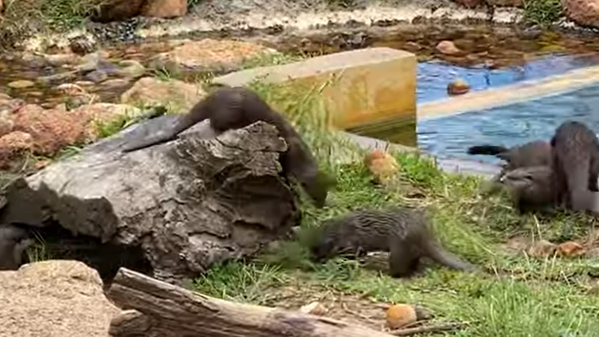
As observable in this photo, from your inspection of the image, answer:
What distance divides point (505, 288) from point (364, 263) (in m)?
1.70

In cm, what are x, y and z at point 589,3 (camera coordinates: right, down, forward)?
(257, -146, 2441)

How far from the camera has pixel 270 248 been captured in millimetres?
10305

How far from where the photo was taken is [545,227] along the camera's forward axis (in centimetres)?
1148

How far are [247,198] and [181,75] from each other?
9.22 m

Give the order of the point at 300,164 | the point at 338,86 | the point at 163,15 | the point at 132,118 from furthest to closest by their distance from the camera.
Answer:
the point at 163,15 > the point at 338,86 > the point at 132,118 > the point at 300,164

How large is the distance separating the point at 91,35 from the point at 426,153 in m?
9.39

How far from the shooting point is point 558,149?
39.9ft

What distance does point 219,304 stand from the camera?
7.05 m

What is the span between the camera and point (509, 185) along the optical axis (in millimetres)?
11914

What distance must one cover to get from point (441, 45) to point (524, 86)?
351cm

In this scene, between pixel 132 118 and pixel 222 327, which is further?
pixel 132 118

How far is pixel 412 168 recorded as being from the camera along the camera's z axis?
513 inches

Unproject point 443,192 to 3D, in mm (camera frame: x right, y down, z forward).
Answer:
(652, 110, 12461)

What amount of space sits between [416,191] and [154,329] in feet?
17.4

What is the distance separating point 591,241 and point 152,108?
3.16 metres

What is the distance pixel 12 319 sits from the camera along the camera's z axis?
8.34 meters

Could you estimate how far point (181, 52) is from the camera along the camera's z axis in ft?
69.7

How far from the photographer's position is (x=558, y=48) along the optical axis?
2294 cm

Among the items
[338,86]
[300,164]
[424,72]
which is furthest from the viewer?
[424,72]

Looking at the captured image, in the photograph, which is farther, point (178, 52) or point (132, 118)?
point (178, 52)

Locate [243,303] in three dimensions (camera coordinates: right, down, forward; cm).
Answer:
(-16, 38, 763)

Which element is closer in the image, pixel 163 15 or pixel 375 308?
pixel 375 308
